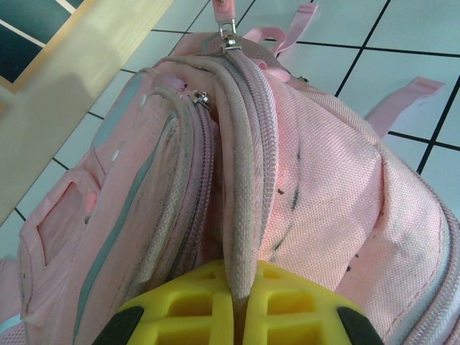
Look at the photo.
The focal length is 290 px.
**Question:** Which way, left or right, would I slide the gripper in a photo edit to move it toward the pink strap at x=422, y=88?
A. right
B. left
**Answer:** A

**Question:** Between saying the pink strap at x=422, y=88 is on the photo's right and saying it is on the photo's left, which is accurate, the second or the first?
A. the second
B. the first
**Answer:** B

